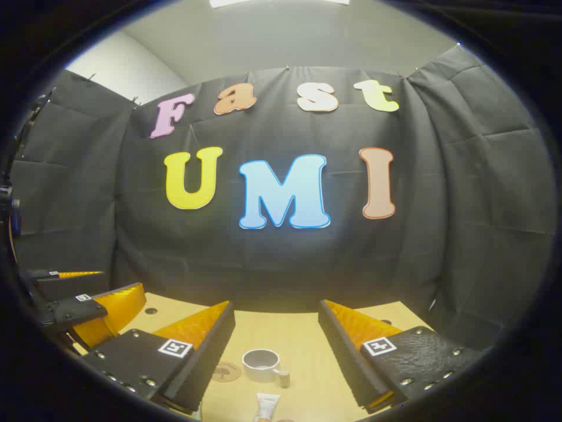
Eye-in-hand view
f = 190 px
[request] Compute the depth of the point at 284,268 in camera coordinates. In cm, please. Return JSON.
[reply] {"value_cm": 70.5}
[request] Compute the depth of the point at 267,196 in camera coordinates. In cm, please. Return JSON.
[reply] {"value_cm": 72.8}
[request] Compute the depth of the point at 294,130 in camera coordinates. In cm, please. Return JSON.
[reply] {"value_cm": 74.7}
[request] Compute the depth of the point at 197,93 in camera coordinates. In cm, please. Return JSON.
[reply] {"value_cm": 82.1}
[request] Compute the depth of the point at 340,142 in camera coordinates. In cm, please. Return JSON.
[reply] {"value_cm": 72.1}
